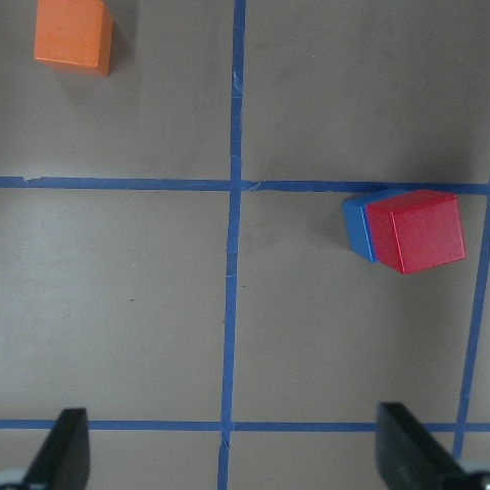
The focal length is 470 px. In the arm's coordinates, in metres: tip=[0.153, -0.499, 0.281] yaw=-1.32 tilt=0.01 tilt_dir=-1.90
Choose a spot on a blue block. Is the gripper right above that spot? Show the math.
Blue block: at (353, 208)
Spot straight below the gripper: (203, 270)
Offset right in the image ≈ 0.129 m
Offset up in the image ≈ 0.056 m
Image right, in the arm's axes = (cos(yaw), sin(yaw)) = (cos(-1.32), sin(-1.32)) = (0.248, -0.969)
Image up, in the arm's axes = (-sin(yaw), cos(yaw)) = (0.969, 0.248)
Move = offset right × image right + offset up × image up = 0.129 × (0.248, -0.969) + 0.056 × (0.969, 0.248) = (0.086, -0.111) m
Goal = tip + move = (0.153, -0.499) + (0.086, -0.111) = (0.239, -0.610) m
Length of the move = √(0.086² + (-0.111)²) = 0.140 m
Lined up (within 0.02 m)? 0.140 ≥ 0.02, so no
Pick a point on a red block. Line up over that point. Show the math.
Red block: at (414, 227)
Spot straight below the gripper: (203, 270)
Offset right in the image ≈ 0.151 m
Offset up in the image ≈ 0.045 m
Image right, in the arm's axes = (cos(yaw), sin(yaw)) = (cos(-1.32), sin(-1.32)) = (0.248, -0.969)
Image up, in the arm's axes = (-sin(yaw), cos(yaw)) = (0.969, 0.248)
Move = offset right × image right + offset up × image up = 0.151 × (0.248, -0.969) + 0.045 × (0.969, 0.248) = (0.081, -0.135) m
Goal = tip + move = (0.153, -0.499) + (0.081, -0.135) = (0.234, -0.634) m
Length of the move = √(0.081² + (-0.135)²) = 0.157 m
Lined up before moving (within 0.02 m)? 0.157 ≥ 0.02, so no
